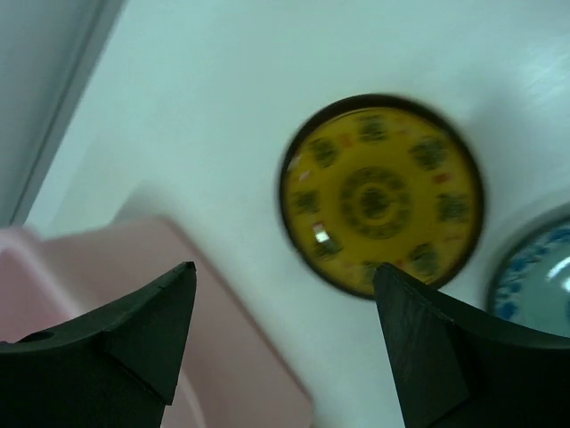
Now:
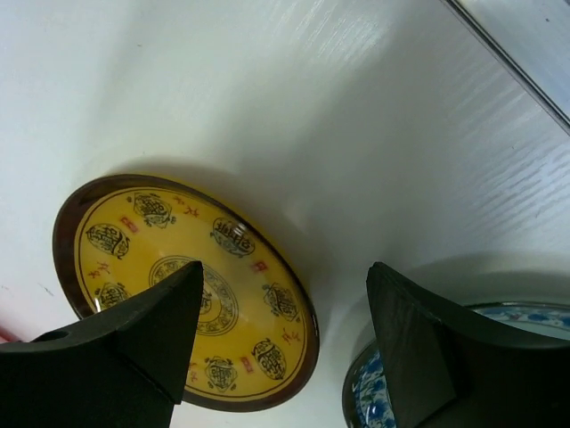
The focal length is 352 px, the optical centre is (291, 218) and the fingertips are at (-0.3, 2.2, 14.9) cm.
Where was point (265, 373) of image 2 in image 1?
[418, 272]
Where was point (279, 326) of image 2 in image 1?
[442, 230]
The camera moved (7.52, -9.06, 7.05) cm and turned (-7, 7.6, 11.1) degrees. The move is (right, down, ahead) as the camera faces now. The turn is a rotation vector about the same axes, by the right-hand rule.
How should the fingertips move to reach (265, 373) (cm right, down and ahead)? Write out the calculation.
Match in image 1: (418, 272)
Lens distortion: small
Without the rotation = (418, 272) rotated by (7, -7.6, -11.1) degrees = (370, 208)
Shift in y = 208 - 373 = -165 px
Pixels from centre = 208 - 218 = -10 px
Depth = (focal length × move down - pixels from centre × move ahead) / shift = (352 × (-9.06) - (-10) × 7.05) / (-165) = (-3189.12 - (-70.5)) / (-165) = -3118.62 / (-165) = 18.9 cm
Right of the camera = (x - centre x) × depth / focal length = (265 - 291) × 18.9 / 352 = -1.4 cm
Down from the camera = (y - centre y) × depth / focal length = (373 - 218) × 18.9 / 352 = 8.3 cm
From the fingertips = (right, down, depth) - fingertips = (-1.4, 8.3, 18.9) - (-0.3, 2.2, 14.9) = (-1.1, 6.1, 4.0) cm
If I closed now, would that point be between the fingertips? no
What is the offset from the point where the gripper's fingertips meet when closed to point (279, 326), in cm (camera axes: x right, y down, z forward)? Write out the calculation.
Match in image 1: (442, 230)
Lens distortion: small
Without the rotation = (442, 230) rotated by (7, -7.6, -11.1) degrees = (386, 164)
Shift in y = 164 - 326 = -162 px
Pixels from centre = 164 - 218 = -54 px
Depth = (focal length × move down - pixels from centre × move ahead) / shift = (352 × (-9.06) - (-54) × 7.05) / (-162) = (-3189.12 - (-380.7)) / (-162) = -2808.42 / (-162) = 17.3 cm
Right of the camera = (x - centre x) × depth / focal length = (279 - 291) × 17.3 / 352 = -0.6 cm
Down from the camera = (y - centre y) × depth / focal length = (326 - 218) × 17.3 / 352 = 5.3 cm
From the fingertips = (right, down, depth) - fingertips = (-0.6, 5.3, 17.3) - (-0.3, 2.2, 14.9) = (-0.3, 3.1, 2.4) cm
If I closed now, would that point be between the fingertips? no
